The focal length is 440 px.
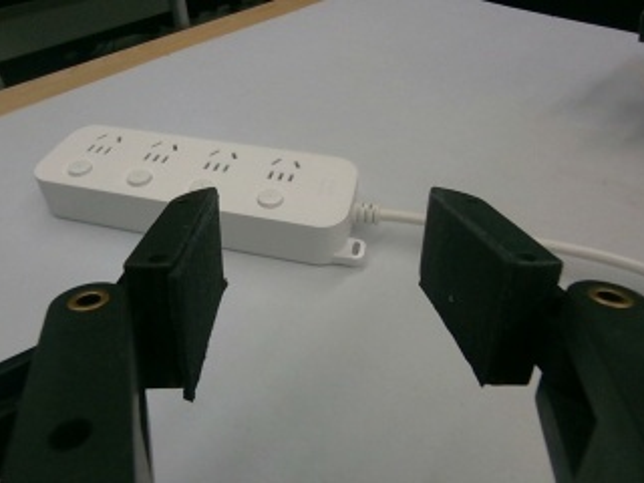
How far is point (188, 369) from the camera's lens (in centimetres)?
8.3

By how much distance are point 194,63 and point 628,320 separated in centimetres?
46.9

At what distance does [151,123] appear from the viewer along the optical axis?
366 mm

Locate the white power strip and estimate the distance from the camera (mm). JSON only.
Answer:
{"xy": [232, 200], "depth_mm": 251}

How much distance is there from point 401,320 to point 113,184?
186mm

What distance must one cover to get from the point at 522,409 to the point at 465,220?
14.6 cm

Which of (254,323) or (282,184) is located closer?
(254,323)

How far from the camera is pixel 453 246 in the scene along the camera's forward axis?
3.84 inches

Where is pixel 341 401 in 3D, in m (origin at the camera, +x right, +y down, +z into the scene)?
(0.008, 0.073, 0.200)

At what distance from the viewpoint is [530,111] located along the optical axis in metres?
0.396

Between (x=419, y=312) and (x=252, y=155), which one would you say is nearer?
(x=419, y=312)

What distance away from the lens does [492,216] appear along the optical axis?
0.097 m

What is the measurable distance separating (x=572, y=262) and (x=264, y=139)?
0.233 meters

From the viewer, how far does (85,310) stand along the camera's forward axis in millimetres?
69

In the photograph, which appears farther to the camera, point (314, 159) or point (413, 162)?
point (413, 162)

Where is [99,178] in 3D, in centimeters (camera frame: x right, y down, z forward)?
(-13.7, -3.9, 26.0)

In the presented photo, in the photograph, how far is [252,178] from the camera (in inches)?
10.48

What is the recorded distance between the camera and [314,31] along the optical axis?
0.531 m
